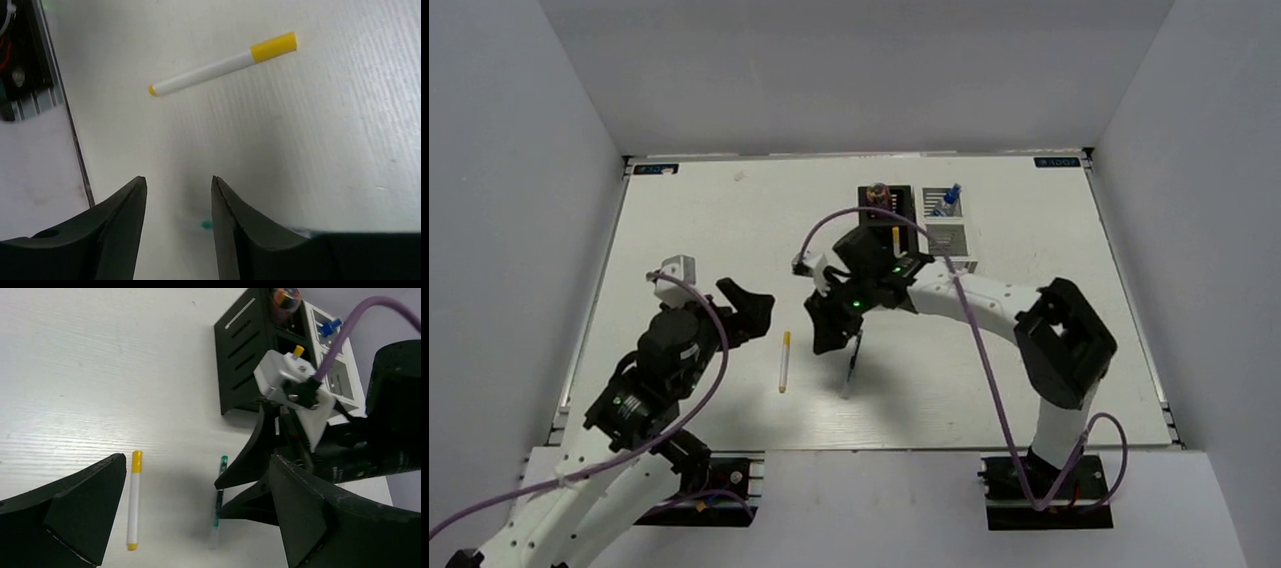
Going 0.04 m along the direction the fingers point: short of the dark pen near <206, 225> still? no
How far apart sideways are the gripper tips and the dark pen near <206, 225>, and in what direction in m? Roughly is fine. That's 0.02 m right.
